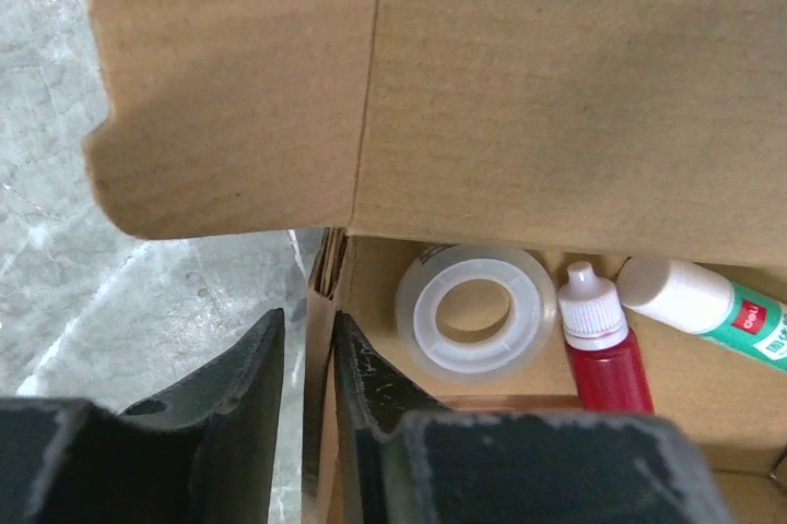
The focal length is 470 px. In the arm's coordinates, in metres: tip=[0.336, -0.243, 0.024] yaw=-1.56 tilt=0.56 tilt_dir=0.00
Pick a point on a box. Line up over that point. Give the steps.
Box: at (566, 130)
Going straight down, the gripper lands at: (310, 306)
Offset right in the picture ~ 0.048 m
Offset up in the picture ~ 0.060 m
Picture right, in the arm's axes = (cos(yaw), sin(yaw)) = (cos(-1.56), sin(-1.56)) = (0.011, -1.000)
Picture up, in the arm's axes = (-sin(yaw), cos(yaw)) = (1.000, 0.011)
Move = offset right * picture right + offset up * picture up = 0.048 * (0.011, -1.000) + 0.060 * (1.000, 0.011) = (0.061, -0.047) m
Goal = tip + move = (0.336, -0.243) + (0.061, -0.047) = (0.397, -0.290) m
Distance to move = sqrt(0.061**2 + (-0.047)**2) = 0.077 m
Already lined up (within 0.02 m)? 0.077 >= 0.02, so no
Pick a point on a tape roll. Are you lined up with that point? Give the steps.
Tape roll: at (457, 360)
Going straight down, the gripper lands at: (310, 306)
Offset right in the picture ~ 0.049 m
Offset up in the picture ~ -0.016 m
Picture right, in the arm's axes = (cos(yaw), sin(yaw)) = (cos(-1.56), sin(-1.56)) = (0.011, -1.000)
Picture up, in the arm's axes = (-sin(yaw), cos(yaw)) = (1.000, 0.011)
Move = offset right * picture right + offset up * picture up = 0.049 * (0.011, -1.000) + (-0.016) * (1.000, 0.011) = (-0.015, -0.049) m
Goal = tip + move = (0.336, -0.243) + (-0.015, -0.049) = (0.321, -0.292) m
Distance to move = sqrt((-0.015)**2 + (-0.049)**2) = 0.051 m
Lined up (within 0.02 m)? 0.051 >= 0.02, so no
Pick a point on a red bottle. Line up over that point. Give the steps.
Red bottle: at (601, 344)
Going straight down, the gripper lands at: (310, 306)
Offset right in the picture ~ 0.088 m
Offset up in the picture ~ -0.003 m
Picture right, in the arm's axes = (cos(yaw), sin(yaw)) = (cos(-1.56), sin(-1.56)) = (0.011, -1.000)
Picture up, in the arm's axes = (-sin(yaw), cos(yaw)) = (1.000, 0.011)
Move = offset right * picture right + offset up * picture up = 0.088 * (0.011, -1.000) + (-0.003) * (1.000, 0.011) = (-0.002, -0.088) m
Goal = tip + move = (0.336, -0.243) + (-0.002, -0.088) = (0.334, -0.331) m
Distance to move = sqrt((-0.002)**2 + (-0.088)**2) = 0.088 m
Already lined up (within 0.02 m)? 0.088 >= 0.02, so no
